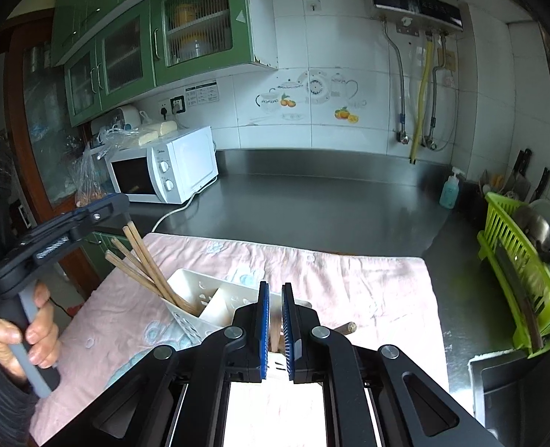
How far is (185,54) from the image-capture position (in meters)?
0.62

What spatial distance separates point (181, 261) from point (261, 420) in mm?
418

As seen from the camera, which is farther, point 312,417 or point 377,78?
point 377,78

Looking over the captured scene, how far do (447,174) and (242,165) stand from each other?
973 mm

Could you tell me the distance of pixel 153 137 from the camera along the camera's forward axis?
82.4cm

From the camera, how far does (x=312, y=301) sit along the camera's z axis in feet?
1.36

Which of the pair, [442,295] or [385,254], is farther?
[385,254]

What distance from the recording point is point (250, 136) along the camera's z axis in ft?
3.23

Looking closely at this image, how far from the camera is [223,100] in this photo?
91.0 cm

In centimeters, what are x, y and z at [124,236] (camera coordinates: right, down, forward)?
(-60.7, 4.8, 76.7)

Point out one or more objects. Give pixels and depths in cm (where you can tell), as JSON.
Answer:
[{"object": "caddy", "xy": [206, 298]}, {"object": "leaning chopsticks", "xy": [147, 265], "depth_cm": 23.1}, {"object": "wooden utensil", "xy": [274, 335]}]

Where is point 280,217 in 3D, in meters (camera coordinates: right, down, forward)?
(0.018, -0.019, 0.701)

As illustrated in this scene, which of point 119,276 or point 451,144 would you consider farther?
point 451,144

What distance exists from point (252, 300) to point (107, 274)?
3.882 feet

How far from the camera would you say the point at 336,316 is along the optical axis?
1.238ft

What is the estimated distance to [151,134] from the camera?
0.81 m

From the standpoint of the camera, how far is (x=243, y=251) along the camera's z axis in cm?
55.3

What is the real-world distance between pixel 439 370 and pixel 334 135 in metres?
0.90
